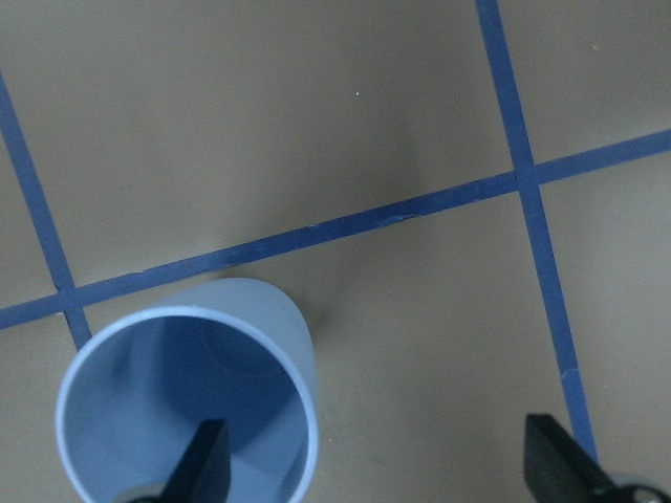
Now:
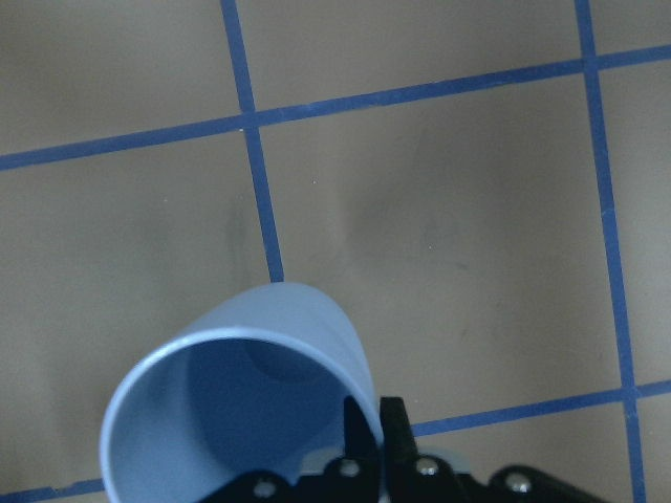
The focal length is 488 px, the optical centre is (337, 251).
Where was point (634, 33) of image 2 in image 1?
[588, 126]
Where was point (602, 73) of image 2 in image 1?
[545, 188]
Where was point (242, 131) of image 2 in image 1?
[62, 315]
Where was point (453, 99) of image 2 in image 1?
[338, 245]
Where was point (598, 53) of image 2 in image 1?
[537, 162]
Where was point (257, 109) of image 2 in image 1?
[77, 284]
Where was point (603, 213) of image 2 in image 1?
[563, 375]
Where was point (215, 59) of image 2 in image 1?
[12, 224]
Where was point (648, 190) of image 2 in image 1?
[625, 339]
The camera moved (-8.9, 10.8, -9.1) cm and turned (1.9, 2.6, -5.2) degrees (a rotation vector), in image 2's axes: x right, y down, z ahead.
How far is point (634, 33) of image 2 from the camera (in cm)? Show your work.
Same point in image 1: (588, 126)
Lens distortion: small
Without the rotation = (588, 126) rotated by (-1.9, -2.6, 5.2) degrees = (568, 167)
Shift in y = 167 - 33 = 134 px
Pixels from centre = 167 - 251 = -84 px
Depth = (focal length * move down - pixels from centre * move ahead) / shift = (488 * 10.8 - (-84) * (-9.1)) / 134 = (5270.4 - 764.4) / 134 = 4506 / 134 = 33.6 cm
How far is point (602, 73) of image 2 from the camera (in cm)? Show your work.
Same point in image 1: (545, 188)
Lens distortion: small
Without the rotation = (545, 188) rotated by (-1.9, -2.6, 5.2) degrees = (523, 223)
Shift in y = 223 - 73 = 150 px
Pixels from centre = 223 - 251 = -28 px
Depth = (focal length * move down - pixels from centre * move ahead) / shift = (488 * 10.8 - (-28) * (-9.1)) / 150 = (5270.4 - 254.8) / 150 = 5015.6 / 150 = 33.4 cm
